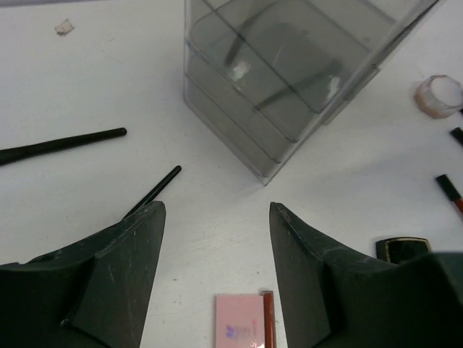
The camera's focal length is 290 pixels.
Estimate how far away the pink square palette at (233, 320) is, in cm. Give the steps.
Physical span ≈ 5.4 cm
Opposite edges: (215, 320), (264, 320)
Apparent span = 264 - 215 = 49 px
Depth = focal length × physical span / apparent span = 290 × 5.4 / 49 = 32.0 cm
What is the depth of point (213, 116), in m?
0.349
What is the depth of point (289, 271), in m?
0.098
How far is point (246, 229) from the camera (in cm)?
34.7
